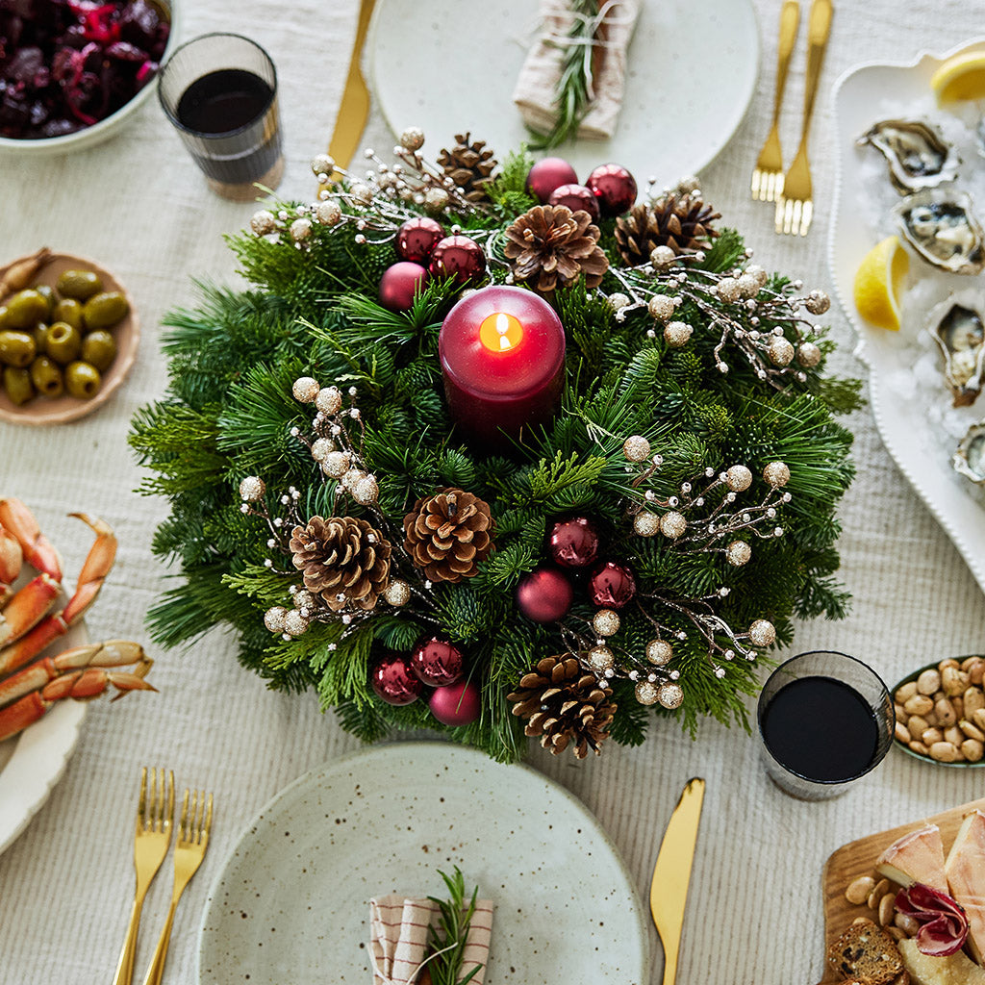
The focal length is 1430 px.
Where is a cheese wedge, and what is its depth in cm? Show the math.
Location: (916, 859)
Edges: (875, 864), (943, 856)
Size in the image = √((943 − 875)² + (864 − 856)²) = 68 px
Actual size ≈ 4.0 cm
Depth = focal length × actual size ÷ size in the image = 1430 × 4.0 ÷ 68 = 84.1 cm
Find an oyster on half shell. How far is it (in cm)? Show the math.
Location: (913, 154)
Edges: (869, 129), (954, 177)
Size in the image = √((954 − 869)² + (177 − 129)²) = 98 px
Actual size ≈ 6.7 cm
Depth = focal length × actual size ÷ size in the image = 1430 × 6.7 ÷ 98 = 97.8 cm
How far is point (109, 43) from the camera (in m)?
1.005
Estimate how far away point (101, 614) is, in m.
0.959
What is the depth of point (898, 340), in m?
0.950
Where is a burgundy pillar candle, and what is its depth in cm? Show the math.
Location: (501, 363)
Edges: (497, 447), (505, 288)
Size in the image = √((505 − 497)² + (447 − 288)²) = 159 px
Actual size ≈ 8.1 cm
Depth = focal length × actual size ÷ size in the image = 1430 × 8.1 ÷ 159 = 72.8 cm
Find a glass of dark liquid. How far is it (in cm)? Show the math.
Location: (224, 112)
Edges: (201, 37), (254, 198)
Size in the image = √((254 − 201)² + (198 − 37)²) = 169 px
Actual size ≈ 11.6 cm
Depth = focal length × actual size ÷ size in the image = 1430 × 11.6 ÷ 169 = 98.2 cm
